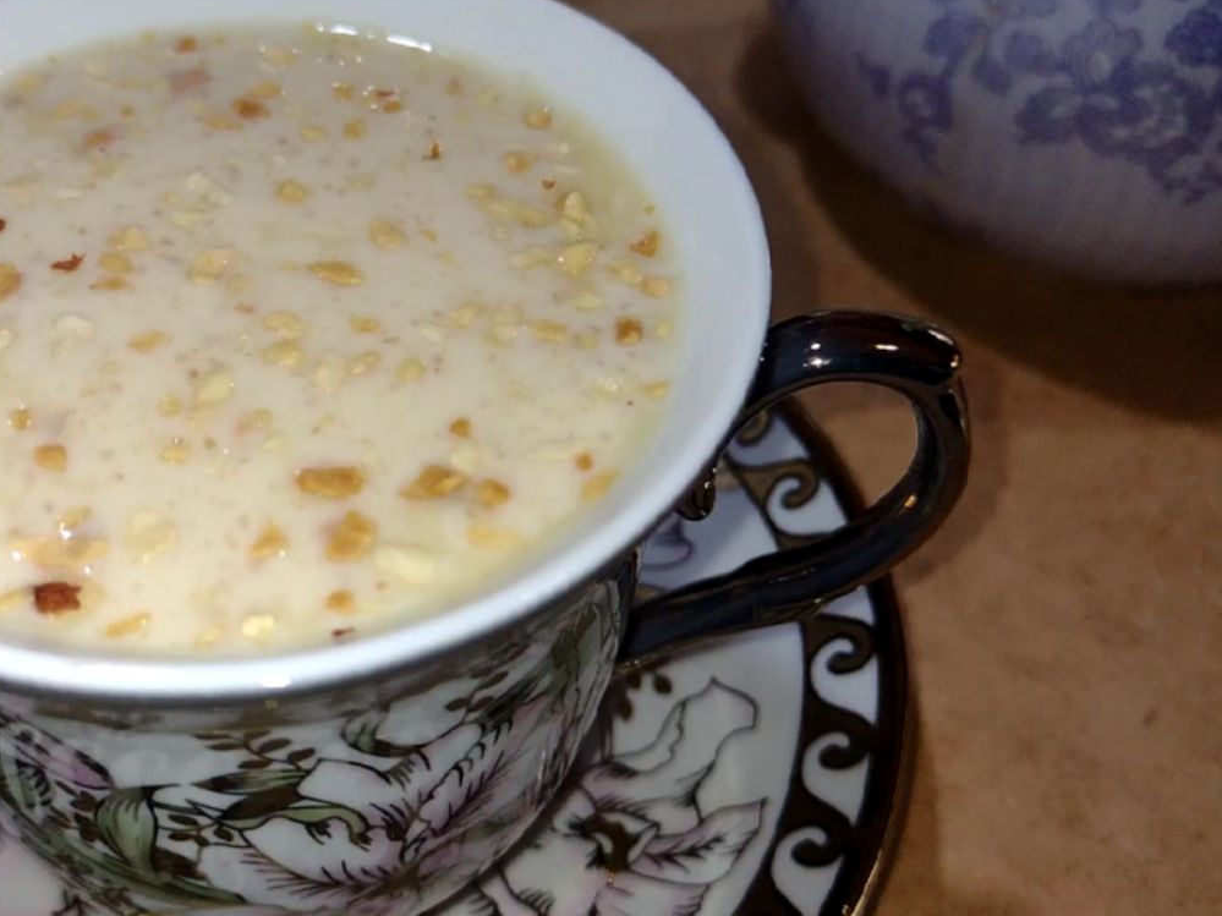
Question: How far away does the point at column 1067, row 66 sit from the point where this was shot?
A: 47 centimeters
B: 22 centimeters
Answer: B

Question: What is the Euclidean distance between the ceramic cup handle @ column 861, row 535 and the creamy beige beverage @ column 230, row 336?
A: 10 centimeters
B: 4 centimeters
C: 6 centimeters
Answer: C

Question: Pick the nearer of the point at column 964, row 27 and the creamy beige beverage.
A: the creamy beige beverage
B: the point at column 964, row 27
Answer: A

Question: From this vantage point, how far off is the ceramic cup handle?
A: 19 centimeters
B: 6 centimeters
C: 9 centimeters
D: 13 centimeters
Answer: A

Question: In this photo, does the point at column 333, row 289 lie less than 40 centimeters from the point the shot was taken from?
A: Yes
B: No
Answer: A

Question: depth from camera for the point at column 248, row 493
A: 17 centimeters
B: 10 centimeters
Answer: A

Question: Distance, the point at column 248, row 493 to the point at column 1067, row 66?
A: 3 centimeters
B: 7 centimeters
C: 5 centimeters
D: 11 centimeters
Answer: D

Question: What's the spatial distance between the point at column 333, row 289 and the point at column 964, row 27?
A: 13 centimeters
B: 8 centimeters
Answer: B

